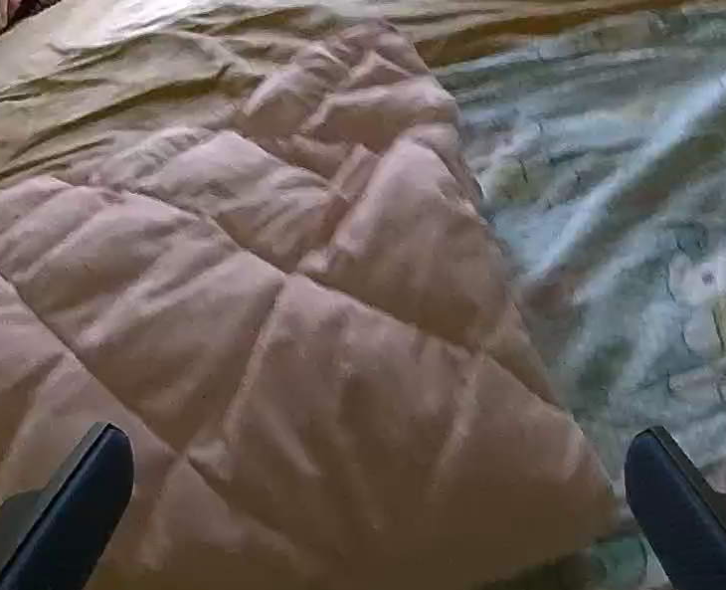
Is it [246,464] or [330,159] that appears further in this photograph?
[330,159]

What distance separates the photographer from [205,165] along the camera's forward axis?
0.912ft

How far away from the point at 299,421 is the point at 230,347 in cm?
3.8

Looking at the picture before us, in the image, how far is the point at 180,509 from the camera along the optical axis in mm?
168

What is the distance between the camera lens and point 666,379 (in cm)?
22.2

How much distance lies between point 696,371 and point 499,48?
30.1 cm

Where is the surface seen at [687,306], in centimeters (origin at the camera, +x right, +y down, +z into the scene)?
(14.1, 0.6, 24.0)

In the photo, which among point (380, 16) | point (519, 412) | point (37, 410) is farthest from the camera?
point (380, 16)

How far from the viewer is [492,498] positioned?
0.155 meters

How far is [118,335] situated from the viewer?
20.4 centimetres

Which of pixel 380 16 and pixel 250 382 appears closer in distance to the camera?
pixel 250 382

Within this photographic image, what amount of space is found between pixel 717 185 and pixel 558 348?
13.2 cm

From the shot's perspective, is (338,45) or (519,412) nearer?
(519,412)

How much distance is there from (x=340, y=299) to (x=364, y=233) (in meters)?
0.029

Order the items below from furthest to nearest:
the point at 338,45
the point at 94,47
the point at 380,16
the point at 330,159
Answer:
1. the point at 94,47
2. the point at 380,16
3. the point at 338,45
4. the point at 330,159

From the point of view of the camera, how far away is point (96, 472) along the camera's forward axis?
0.098 meters

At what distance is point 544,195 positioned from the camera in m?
0.318

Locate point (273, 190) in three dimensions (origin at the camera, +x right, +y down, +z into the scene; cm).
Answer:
(-3.7, -4.3, 24.7)

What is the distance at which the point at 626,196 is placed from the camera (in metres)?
0.291

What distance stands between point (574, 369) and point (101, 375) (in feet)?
0.600

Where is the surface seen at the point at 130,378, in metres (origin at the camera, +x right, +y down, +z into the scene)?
(-0.078, 0.028, 0.193)

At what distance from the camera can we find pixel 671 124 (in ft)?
1.026

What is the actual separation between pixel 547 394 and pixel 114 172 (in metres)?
0.254
